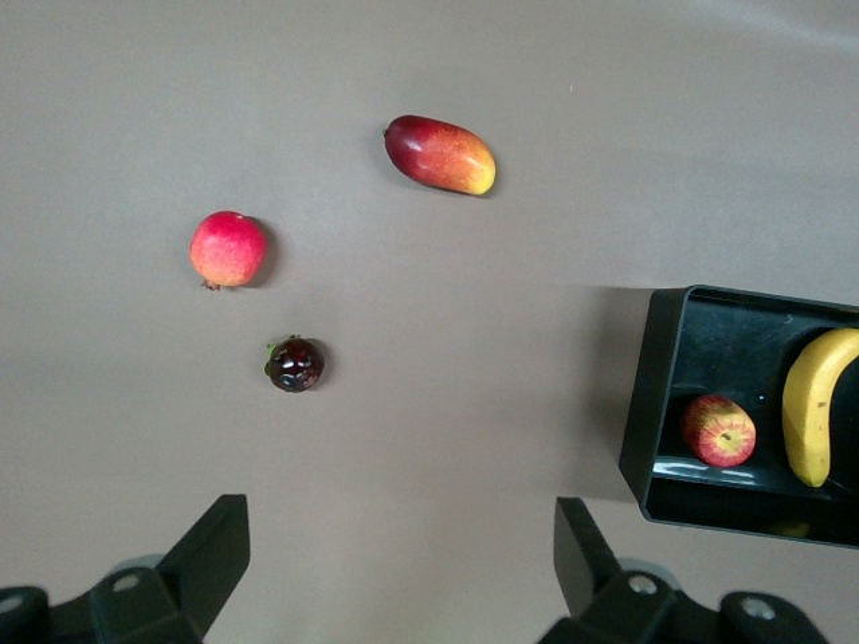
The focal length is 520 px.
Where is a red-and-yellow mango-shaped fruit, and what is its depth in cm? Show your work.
Location: (436, 153)
Opposite edges: (385, 139), (494, 169)
Size in the image = sqrt((494 - 385)^2 + (169 - 139)^2) = 113 px
Real size: about 11.5 cm
Distance from the camera = focal length * real size / size in the image = 520 * 11.5 / 113 = 52.9 cm
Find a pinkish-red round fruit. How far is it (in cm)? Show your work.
Location: (228, 242)
Opposite edges: (208, 216), (247, 282)
Size in the image = sqrt((247 - 208)^2 + (282 - 216)^2) = 77 px
Real size: about 7.6 cm
Distance from the camera = focal length * real size / size in the image = 520 * 7.6 / 77 = 51.3 cm
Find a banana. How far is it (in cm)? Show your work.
Location: (812, 376)
Opposite edges: (795, 473), (831, 331)
Size in the image = sqrt((831 - 795)^2 + (473 - 331)^2) = 146 px
Real size: about 16.7 cm
Distance from the camera = focal length * real size / size in the image = 520 * 16.7 / 146 = 59.5 cm
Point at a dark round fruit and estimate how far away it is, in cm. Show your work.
Location: (297, 362)
Opposite edges: (275, 385), (315, 345)
Size in the image = sqrt((315 - 275)^2 + (385 - 345)^2) = 57 px
Real size: about 6.0 cm
Distance from the camera = focal length * real size / size in the image = 520 * 6.0 / 57 = 54.7 cm
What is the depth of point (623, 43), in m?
0.56
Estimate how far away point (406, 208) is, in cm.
58.3
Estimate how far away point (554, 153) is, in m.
0.57
